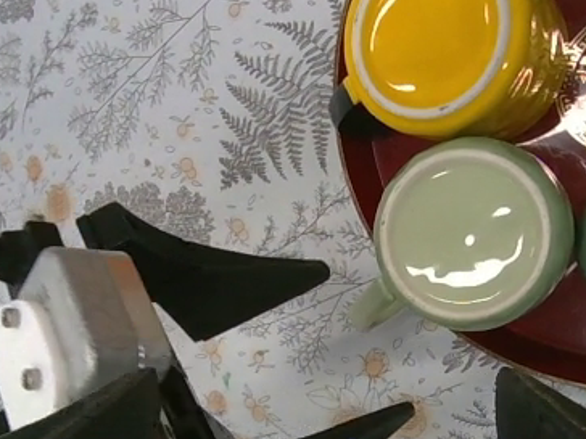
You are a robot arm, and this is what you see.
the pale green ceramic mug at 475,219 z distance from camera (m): 0.26
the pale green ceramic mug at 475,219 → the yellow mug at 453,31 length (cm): 8
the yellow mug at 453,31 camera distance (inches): 10
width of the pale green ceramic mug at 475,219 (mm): 83
